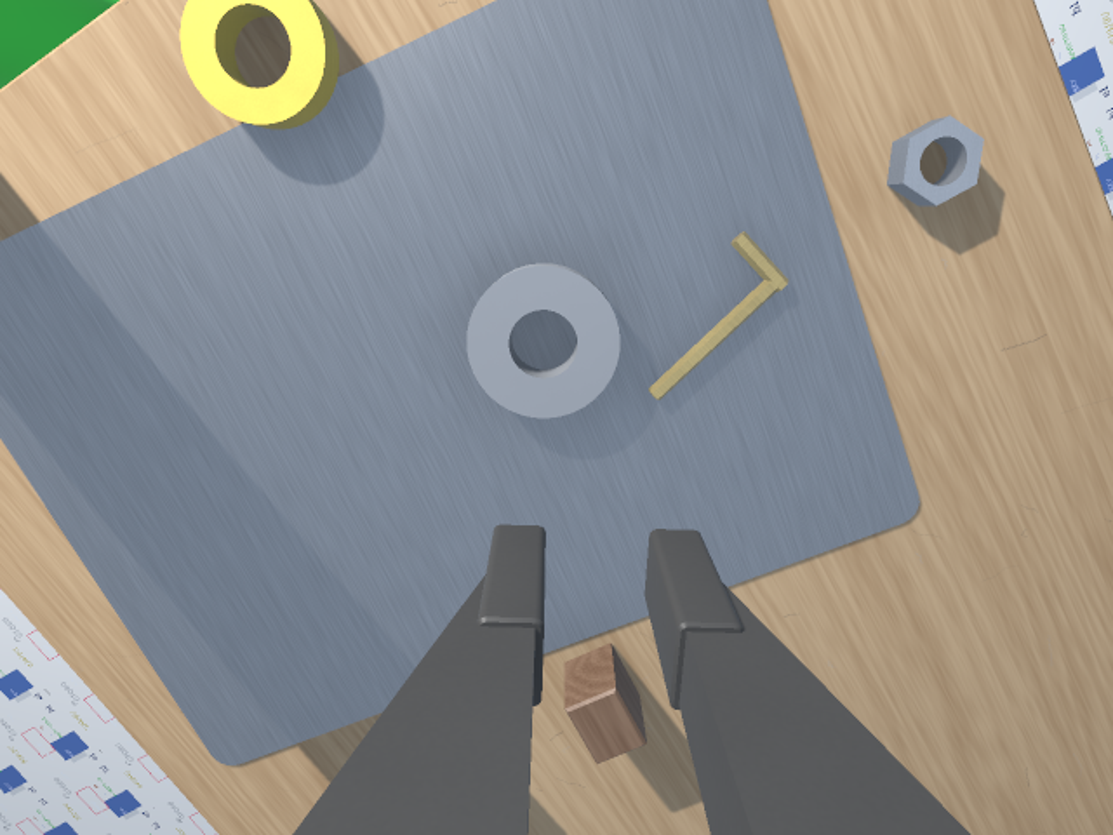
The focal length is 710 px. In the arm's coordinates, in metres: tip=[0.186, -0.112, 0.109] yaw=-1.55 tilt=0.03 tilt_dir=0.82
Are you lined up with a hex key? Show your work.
Hex key: pixel (733, 319)
Spot straight below the gripper: (577, 351)
Offset right in the image ≈ 0.073 m
Offset up in the image ≈ 0.016 m
Image right, in the arm's axes = (cos(yaw), sin(yaw)) = (cos(-1.55), sin(-1.55)) = (0.021, -1.000)
Image up, in the arm's axes = (-sin(yaw), cos(yaw)) = (1.000, 0.021)
Move = offset right * image right + offset up * image up = 0.073 * (0.021, -1.000) + 0.016 * (1.000, 0.021) = (0.018, -0.073) m
Goal = tip + move = (0.186, -0.112) + (0.018, -0.073) = (0.204, -0.185) m
Length of the move = sqrt(0.018^2 + (-0.073)^2) = 0.075 m
Lined up (within 0.02 m)? 0.075 >= 0.02, so no
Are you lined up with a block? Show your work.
Block: pixel (604, 703)
Spot straight below the gripper: (577, 351)
Offset right in the image ≈ 0.020 m
Offset up in the image ≈ -0.175 m
Image right, in the arm's axes = (cos(yaw), sin(yaw)) = (cos(-1.55), sin(-1.55)) = (0.021, -1.000)
Image up, in the arm's axes = (-sin(yaw), cos(yaw)) = (1.000, 0.021)
Move = offset right * image right + offset up * image up = 0.020 * (0.021, -1.000) + (-0.175) * (1.000, 0.021) = (-0.175, -0.024) m
Goal = tip + move = (0.186, -0.112) + (-0.175, -0.024) = (0.011, -0.136) m
Length of the move = sqrt((-0.175)^2 + (-0.024)^2) = 0.177 m
Lined up (within 0.02 m)? 0.177 >= 0.02, so no
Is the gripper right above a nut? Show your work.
Nut: pixel (957, 162)
Spot straight below the gripper: (577, 351)
Offset right in the image ≈ 0.165 m
Offset up in the image ≈ 0.090 m
Image right, in the arm's axes = (cos(yaw), sin(yaw)) = (cos(-1.55), sin(-1.55)) = (0.021, -1.000)
Image up, in the arm's axes = (-sin(yaw), cos(yaw)) = (1.000, 0.021)
Move = offset right * image right + offset up * image up = 0.165 * (0.021, -1.000) + 0.090 * (1.000, 0.021) = (0.093, -0.163) m
Goal = tip + move = (0.186, -0.112) + (0.093, -0.163) = (0.279, -0.275) m
Length of the move = sqrt(0.093^2 + (-0.163)^2) = 0.188 m
Lined up (within 0.02 m)? 0.188 >= 0.02, so no
